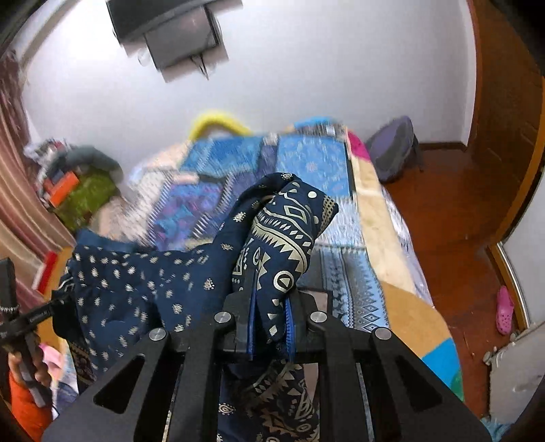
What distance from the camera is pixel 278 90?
3.569 ft

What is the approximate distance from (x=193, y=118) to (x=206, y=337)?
4.663 feet

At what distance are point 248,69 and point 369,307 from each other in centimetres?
128.7

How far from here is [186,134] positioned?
4.163 ft

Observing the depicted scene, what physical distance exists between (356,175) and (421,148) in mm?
1424

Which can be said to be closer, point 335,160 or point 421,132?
point 335,160

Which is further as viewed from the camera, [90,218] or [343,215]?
[90,218]

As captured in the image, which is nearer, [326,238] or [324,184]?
[326,238]

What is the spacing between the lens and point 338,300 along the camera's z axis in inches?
9.52

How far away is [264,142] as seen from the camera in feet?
1.911

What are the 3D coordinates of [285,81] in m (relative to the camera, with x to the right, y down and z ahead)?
(0.116, -0.865, 1.041)

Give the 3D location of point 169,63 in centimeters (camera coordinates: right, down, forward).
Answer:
(-54.7, -92.4, 83.7)

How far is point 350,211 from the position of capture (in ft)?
1.501

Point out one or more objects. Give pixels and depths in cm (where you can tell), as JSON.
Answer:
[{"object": "patchwork bedspread", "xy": [306, 163], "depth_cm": 54.7}, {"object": "wall-mounted television", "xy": [180, 34]}]

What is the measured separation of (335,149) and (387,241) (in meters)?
0.304

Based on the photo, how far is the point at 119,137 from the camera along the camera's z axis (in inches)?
47.10

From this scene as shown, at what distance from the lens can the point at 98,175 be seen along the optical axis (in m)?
1.249

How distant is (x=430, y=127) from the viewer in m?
1.171
